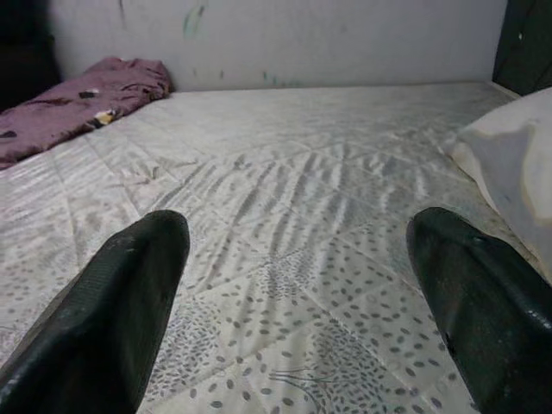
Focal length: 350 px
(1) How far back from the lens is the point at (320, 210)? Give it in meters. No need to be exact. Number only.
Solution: 0.52
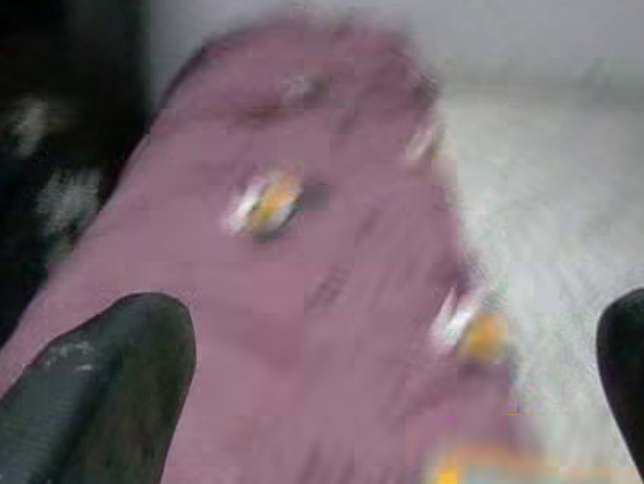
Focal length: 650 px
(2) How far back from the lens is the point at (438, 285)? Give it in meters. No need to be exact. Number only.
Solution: 0.65
